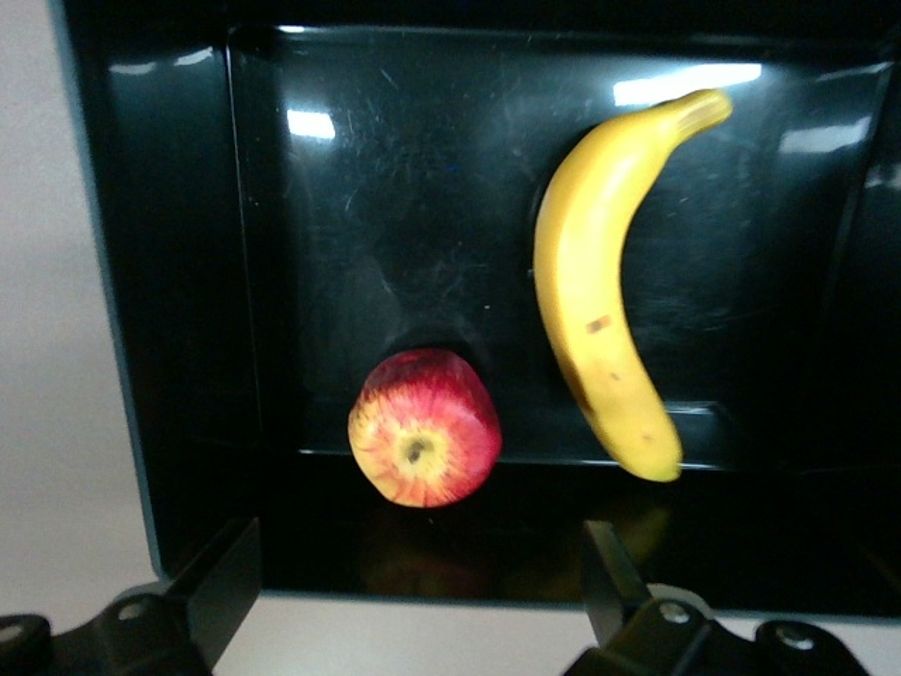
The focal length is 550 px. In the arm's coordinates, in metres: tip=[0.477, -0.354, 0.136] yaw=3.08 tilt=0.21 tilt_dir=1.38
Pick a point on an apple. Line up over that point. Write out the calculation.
Apple: pixel (423, 447)
Where the gripper would land: (435, 434)
Gap right in the picture: about -0.006 m
Gap up in the picture: about -0.005 m
Picture right, in the arm's axes = (cos(yaw), sin(yaw)) = (cos(3.08), sin(3.08)) = (-0.998, 0.062)
Picture up, in the arm's axes = (-sin(yaw), cos(yaw)) = (-0.062, -0.998)
Move = gap right * picture right + gap up * picture up = -0.006 * (-0.998, 0.062) + (-0.005) * (-0.062, -0.998) = (0.006, 0.005) m
Goal = tip + move = (0.477, -0.354) + (0.006, 0.005) = (0.483, -0.349) m
Length of the move = sqrt(0.006^2 + 0.005^2) = 0.008 m
Lined up before the move (within 0.02 m)? 0.008 < 0.02, so yes
